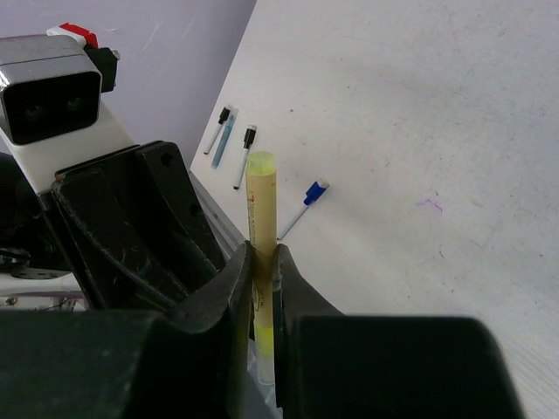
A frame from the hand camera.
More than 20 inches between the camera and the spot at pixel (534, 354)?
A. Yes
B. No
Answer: B
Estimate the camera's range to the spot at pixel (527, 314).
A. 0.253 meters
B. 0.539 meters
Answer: A
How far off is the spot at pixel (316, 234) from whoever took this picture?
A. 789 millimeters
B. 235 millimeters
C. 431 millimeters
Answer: C
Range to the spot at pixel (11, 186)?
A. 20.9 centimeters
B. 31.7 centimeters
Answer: A
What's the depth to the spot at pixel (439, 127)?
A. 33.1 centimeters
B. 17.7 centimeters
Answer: A
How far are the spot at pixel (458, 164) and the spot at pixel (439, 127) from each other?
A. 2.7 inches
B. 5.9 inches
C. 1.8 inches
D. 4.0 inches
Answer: C
